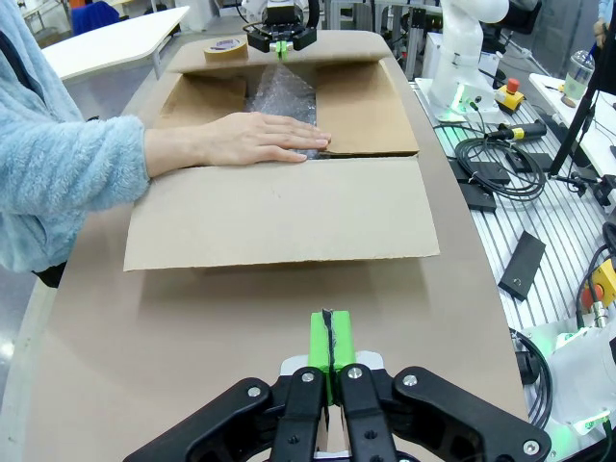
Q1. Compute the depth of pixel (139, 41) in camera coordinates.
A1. 972 millimetres

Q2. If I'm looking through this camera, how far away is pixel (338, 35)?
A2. 877 millimetres

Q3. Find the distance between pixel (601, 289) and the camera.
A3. 485 millimetres

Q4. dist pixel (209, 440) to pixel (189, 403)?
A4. 289 millimetres

